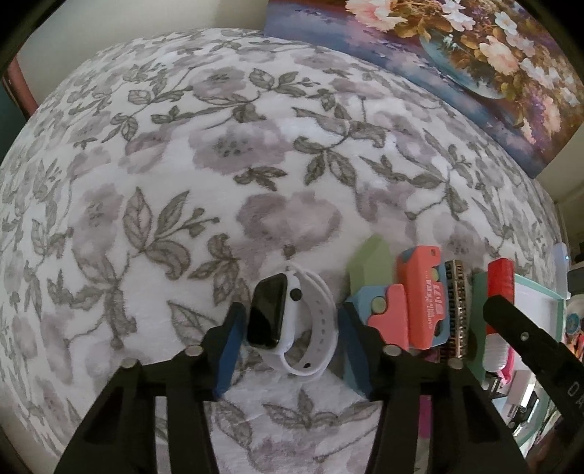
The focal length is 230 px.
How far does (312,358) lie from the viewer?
0.383 ft

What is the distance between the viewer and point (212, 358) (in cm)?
7.1

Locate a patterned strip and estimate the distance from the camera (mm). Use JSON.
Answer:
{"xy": [455, 306], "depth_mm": 129}

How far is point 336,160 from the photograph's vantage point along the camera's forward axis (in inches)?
6.76

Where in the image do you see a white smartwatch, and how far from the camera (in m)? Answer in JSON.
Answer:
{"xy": [291, 324], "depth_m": 0.101}

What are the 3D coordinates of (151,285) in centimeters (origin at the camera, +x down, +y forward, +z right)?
(3.1, 12.5, -9.2)

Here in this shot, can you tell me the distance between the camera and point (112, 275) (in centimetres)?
12.1

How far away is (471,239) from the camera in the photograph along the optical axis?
0.557 feet

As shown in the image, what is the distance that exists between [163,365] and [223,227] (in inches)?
3.75

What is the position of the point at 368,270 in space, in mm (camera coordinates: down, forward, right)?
(20, 133, 47)

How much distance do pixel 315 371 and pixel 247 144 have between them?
16.7 cm

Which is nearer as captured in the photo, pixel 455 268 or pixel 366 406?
pixel 366 406

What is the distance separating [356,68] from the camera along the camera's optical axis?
238mm

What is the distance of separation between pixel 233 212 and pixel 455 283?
169mm

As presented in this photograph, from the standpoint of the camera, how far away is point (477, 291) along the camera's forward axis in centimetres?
14.6

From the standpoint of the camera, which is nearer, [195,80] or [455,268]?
[455,268]

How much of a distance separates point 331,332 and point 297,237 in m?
0.064

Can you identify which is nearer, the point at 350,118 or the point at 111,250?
the point at 111,250

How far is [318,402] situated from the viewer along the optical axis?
0.114 meters
